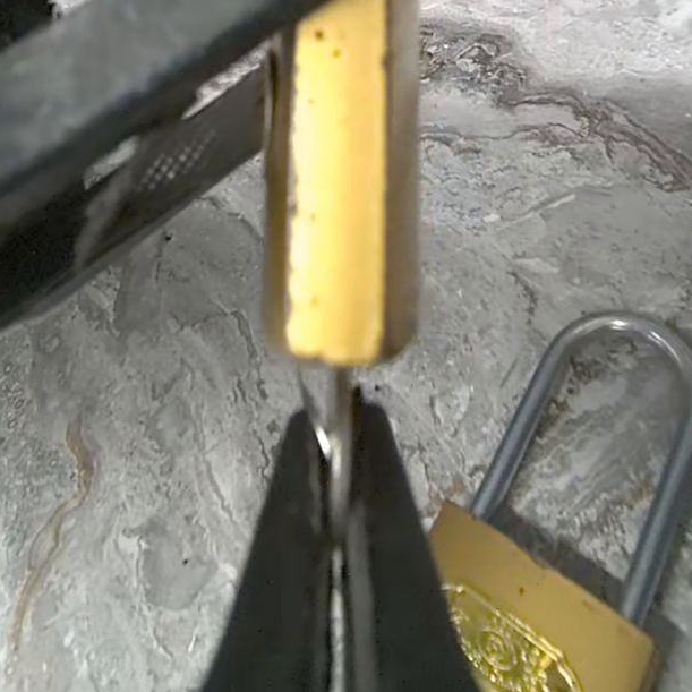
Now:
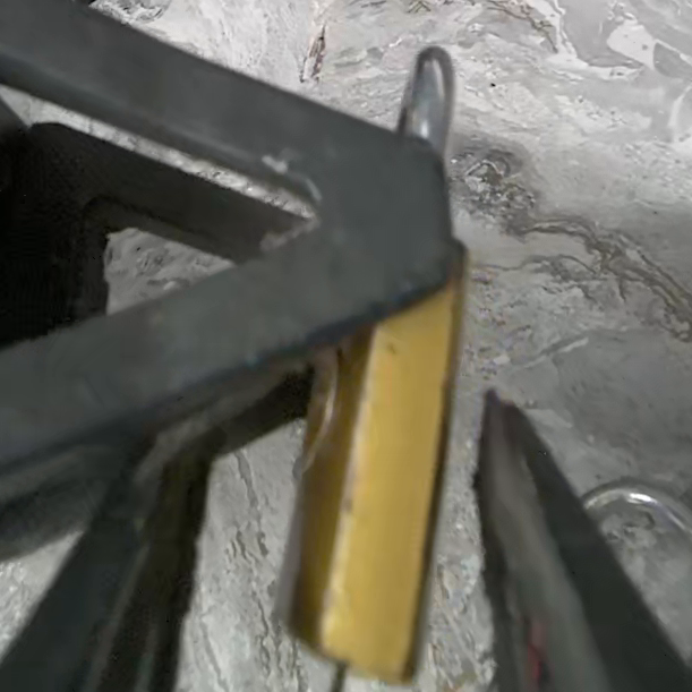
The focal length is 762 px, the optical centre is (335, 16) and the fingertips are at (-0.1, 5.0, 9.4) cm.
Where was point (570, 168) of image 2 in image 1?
[559, 45]
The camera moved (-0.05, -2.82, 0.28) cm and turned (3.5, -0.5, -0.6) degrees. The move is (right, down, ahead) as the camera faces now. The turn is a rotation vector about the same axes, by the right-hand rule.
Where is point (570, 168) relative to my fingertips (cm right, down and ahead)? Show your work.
Same point in image 1: (559, 45)
Lens distortion: small, but non-square pixels can throw off triangulation
Estimated depth ≈ 32.9 cm
Right of the camera ≈ 10.2 cm
Down from the camera ≈ 6.2 cm
From the fingertips = (right, down, depth) - fingertips = (10.2, 6.2, 32.9) - (-0.1, 5.0, 9.4) = (10.3, 1.2, 23.5) cm
Is that point where the fingertips would close? no
